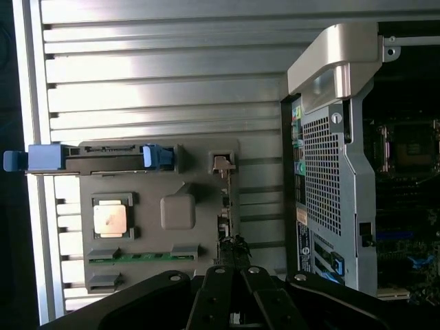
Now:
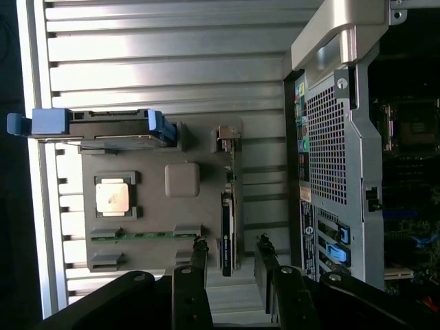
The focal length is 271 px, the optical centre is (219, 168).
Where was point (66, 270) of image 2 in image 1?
[64, 290]
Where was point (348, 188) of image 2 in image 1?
[342, 220]
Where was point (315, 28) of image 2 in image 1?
[310, 59]
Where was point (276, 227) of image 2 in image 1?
[273, 246]
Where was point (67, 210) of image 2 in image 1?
[65, 230]
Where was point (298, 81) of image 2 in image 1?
[294, 103]
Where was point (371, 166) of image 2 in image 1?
[365, 202]
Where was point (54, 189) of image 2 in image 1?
[52, 210]
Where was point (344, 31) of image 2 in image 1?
[339, 67]
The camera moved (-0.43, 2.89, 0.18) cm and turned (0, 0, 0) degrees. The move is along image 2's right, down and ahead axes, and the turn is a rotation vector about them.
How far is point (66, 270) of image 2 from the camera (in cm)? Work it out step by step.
Match in image 1: (64, 290)
Lens distortion: small
With the camera's turn undone = (64, 290) rotated by (0, 0, 0) degrees = (64, 290)
Parallax in y = 290 - 270 = 20 px
Pixels from centre = 290 - 168 = 122 px
Depth = (focal length * move down - pixels from centre * move ahead) / parallax = (271 * 2.89 - 122 * 0.18) / 20 = (783.19 - 21.96) / 20 = 761.23 / 20 = 38.1 cm
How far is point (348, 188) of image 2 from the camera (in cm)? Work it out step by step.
Match in image 1: (342, 220)
Lens distortion: small
With the camera's turn undone = (342, 220) rotated by (0, 0, 0) degrees = (342, 220)
Parallax in y = 220 - 188 = 32 px
Pixels from centre = 220 - 168 = 52 px
Depth = (focal length * move down - pixels from centre * move ahead) / parallax = (271 * 2.89 - 52 * 0.18) / 32 = (783.19 - 9.36) / 32 = 773.83 / 32 = 24.2 cm
